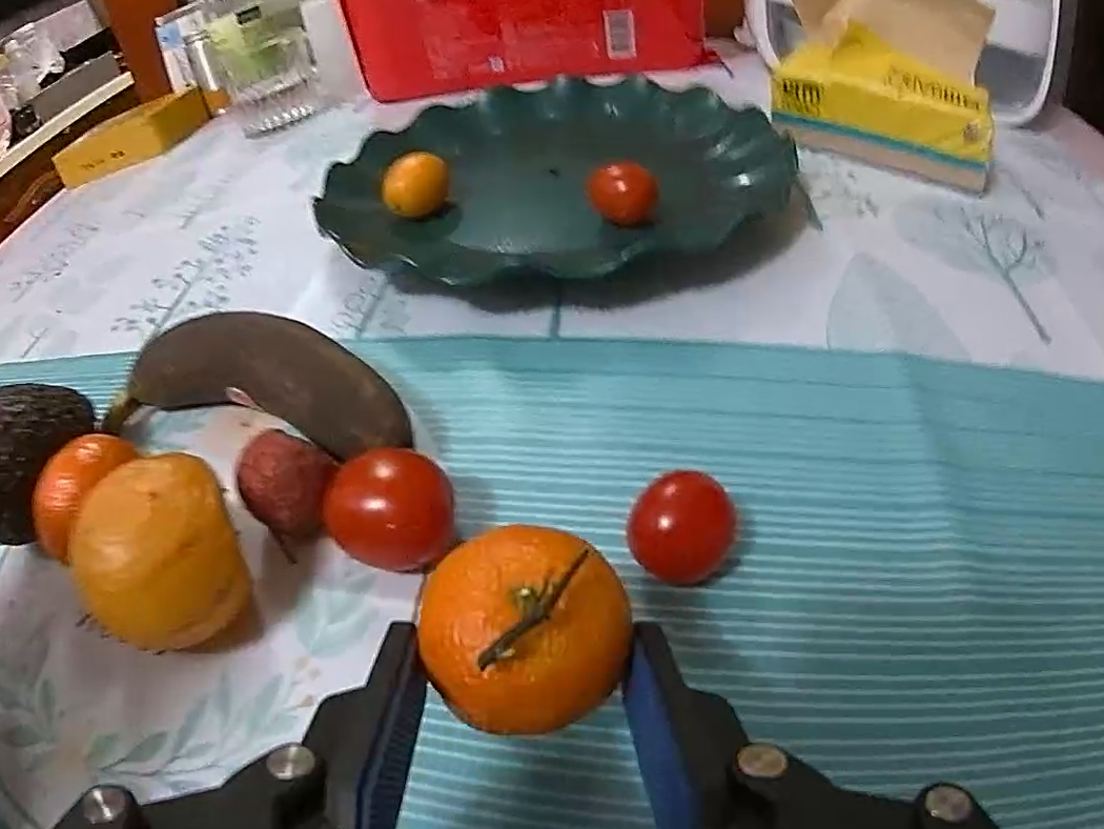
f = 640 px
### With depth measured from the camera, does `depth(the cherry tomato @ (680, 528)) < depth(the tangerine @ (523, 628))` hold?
no

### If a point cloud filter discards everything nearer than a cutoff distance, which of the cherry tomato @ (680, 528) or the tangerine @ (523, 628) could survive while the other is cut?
the cherry tomato

